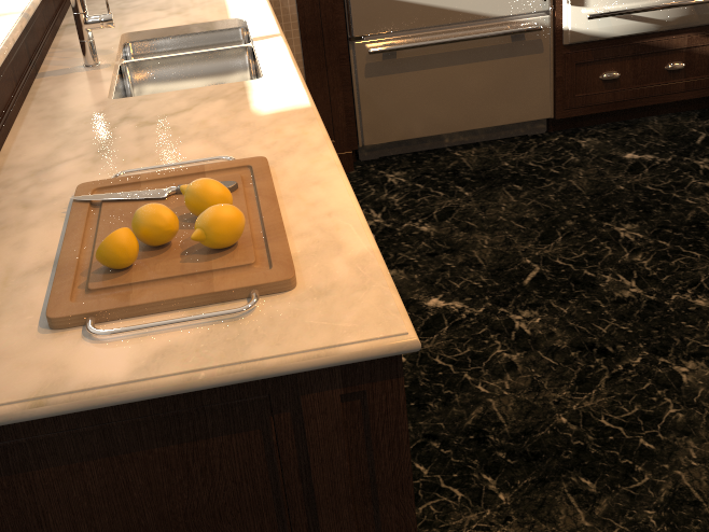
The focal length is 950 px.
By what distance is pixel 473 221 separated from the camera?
3.70m

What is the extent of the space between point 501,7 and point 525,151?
2.15 ft

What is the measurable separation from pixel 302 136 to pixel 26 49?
3.58 feet

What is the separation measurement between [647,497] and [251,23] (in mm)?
1881

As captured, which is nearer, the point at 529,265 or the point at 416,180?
the point at 529,265

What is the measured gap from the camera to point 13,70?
98.7 inches

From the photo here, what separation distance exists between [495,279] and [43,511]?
213 cm

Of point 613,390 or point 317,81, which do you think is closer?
point 613,390

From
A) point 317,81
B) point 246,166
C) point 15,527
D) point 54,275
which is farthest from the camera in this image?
point 317,81

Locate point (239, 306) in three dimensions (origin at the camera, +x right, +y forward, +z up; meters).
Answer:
(-0.17, 1.45, -0.06)

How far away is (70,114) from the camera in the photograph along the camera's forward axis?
2.39 metres

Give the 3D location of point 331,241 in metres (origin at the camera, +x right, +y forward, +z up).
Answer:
(-0.04, 1.62, 0.04)

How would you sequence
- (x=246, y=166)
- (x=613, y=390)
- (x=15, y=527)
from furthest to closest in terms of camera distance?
1. (x=613, y=390)
2. (x=246, y=166)
3. (x=15, y=527)

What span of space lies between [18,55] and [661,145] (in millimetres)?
2783

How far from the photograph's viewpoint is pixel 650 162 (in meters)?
4.05

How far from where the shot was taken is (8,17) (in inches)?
104

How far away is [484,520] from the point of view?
2276mm

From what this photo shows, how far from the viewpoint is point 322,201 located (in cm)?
177

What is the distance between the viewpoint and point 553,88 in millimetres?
4293

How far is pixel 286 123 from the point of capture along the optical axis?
2179 millimetres

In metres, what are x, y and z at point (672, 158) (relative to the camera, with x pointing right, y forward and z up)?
(1.37, 4.06, 0.46)

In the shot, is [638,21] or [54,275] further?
[638,21]

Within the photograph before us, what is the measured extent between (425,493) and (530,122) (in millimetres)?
2485
